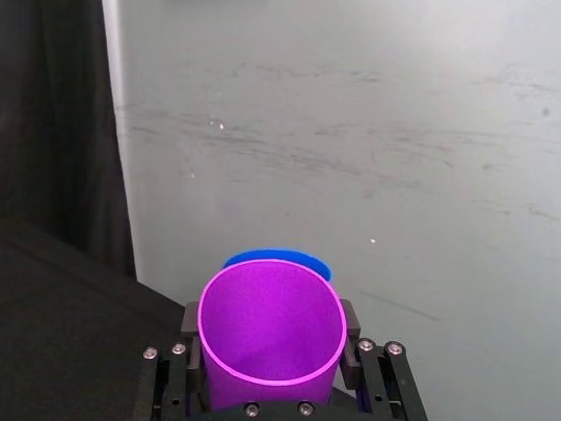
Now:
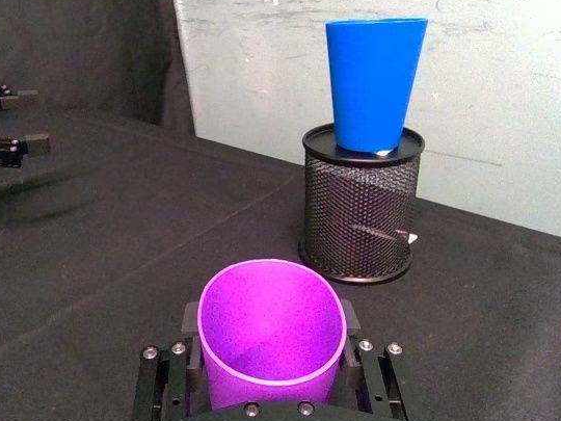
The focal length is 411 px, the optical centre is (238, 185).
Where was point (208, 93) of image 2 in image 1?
[152, 200]
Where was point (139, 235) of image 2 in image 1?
out of view
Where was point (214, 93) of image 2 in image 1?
[158, 202]
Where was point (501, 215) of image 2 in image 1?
[440, 370]
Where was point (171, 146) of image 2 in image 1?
[93, 289]
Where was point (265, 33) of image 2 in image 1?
[210, 154]
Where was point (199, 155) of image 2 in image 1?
[121, 306]
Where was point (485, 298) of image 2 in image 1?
out of view
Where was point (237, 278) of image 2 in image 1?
moved
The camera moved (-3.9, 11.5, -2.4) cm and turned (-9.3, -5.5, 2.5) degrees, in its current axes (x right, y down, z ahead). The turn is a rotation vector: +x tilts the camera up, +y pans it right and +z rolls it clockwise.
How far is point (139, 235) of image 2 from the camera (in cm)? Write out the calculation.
Match in image 1: out of view, so can't triangulate
Estimated depth ~ 38.1 cm
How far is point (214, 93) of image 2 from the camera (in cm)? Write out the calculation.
Match in image 1: (158, 202)
Lens distortion: small
With the camera's turn undone = (158, 202) rotated by (9.3, 5.5, -2.5) degrees = (197, 138)
Parallax in y = 138 - 93 = 45 px
Pixels from centre = 138 - 185 = -47 px
Depth = (focal length * move down - pixels from centre * move ahead) / parallax = (411 * 11.5 - (-47) * (-2.4)) / 45 = (4726.5 - 112.8) / 45 = 4613.7 / 45 = 102.5 cm
